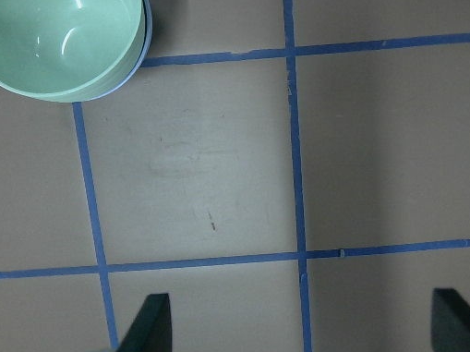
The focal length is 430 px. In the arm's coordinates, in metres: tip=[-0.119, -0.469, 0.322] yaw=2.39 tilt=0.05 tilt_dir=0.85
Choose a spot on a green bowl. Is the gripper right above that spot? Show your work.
Green bowl: at (57, 25)
Going straight down, the gripper lands at: (277, 151)
Error right in the image ≈ -0.226 m
Error up in the image ≈ 0.139 m
Image right, in the arm's axes = (cos(yaw), sin(yaw)) = (cos(2.39), sin(2.39)) = (-0.731, 0.683)
Image up, in the arm's axes = (-sin(yaw), cos(yaw)) = (-0.683, -0.731)
Move = error right × image right + error up × image up = -0.226 × (-0.731, 0.683) + 0.139 × (-0.683, -0.731) = (0.070, -0.256) m
New position = tip + move = (-0.119, -0.469) + (0.070, -0.256) = (-0.049, -0.725) m
Length of the move = √(0.070² + (-0.256)²) = 0.265 m
Lined up (within 0.02 m)? 0.265 ≥ 0.02, so no
